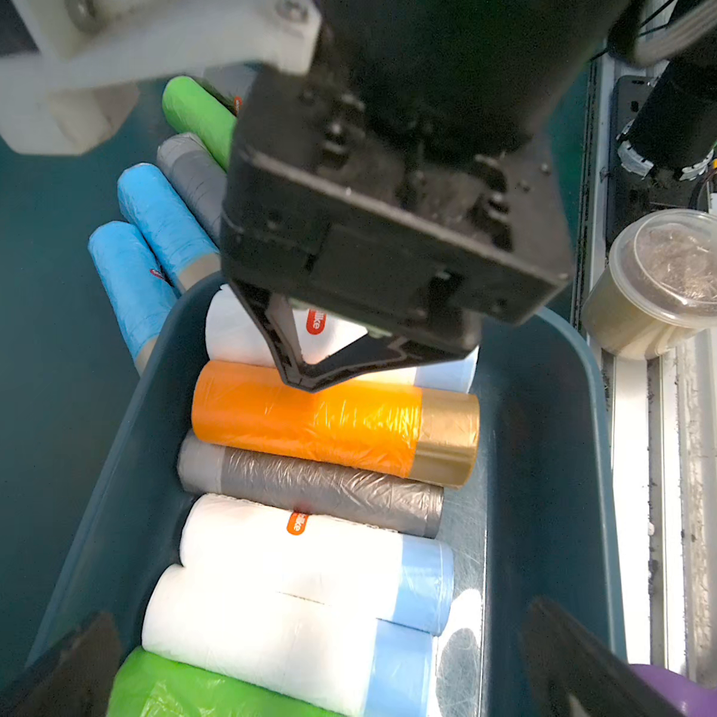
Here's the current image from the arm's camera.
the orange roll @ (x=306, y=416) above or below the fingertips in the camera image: above
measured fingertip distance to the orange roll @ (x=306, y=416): 12 centimetres
